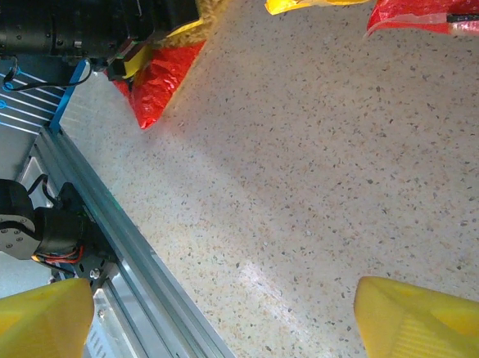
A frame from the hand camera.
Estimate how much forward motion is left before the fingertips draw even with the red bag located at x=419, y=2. 12cm.
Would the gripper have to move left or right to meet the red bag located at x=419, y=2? Right.
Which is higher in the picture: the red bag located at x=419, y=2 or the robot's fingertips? The red bag located at x=419, y=2.
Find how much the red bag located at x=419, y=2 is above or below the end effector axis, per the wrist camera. 8cm up.
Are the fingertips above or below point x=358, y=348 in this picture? Above.
